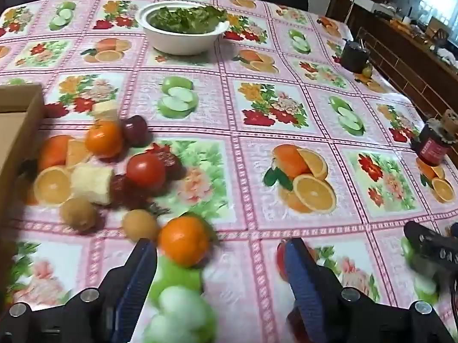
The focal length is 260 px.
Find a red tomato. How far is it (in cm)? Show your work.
Pixel: (146, 171)
Opposite edges: (127, 162), (165, 177)
Apparent size = sqrt((165 - 127)^2 + (177 - 162)^2) = 41 px
Actual size: about 3.3 cm
Distance = focal length * actual size / apparent size = 260 * 3.3 / 41 = 20.9 cm
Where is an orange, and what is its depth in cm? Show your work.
Pixel: (184, 242)
Opposite edges: (168, 222), (203, 257)
Apparent size = sqrt((203 - 168)^2 + (257 - 222)^2) = 49 px
Actual size: about 3.4 cm
Distance = focal length * actual size / apparent size = 260 * 3.4 / 49 = 18.0 cm
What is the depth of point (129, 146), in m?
0.25
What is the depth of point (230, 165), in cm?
25.7
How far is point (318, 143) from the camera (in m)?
0.30
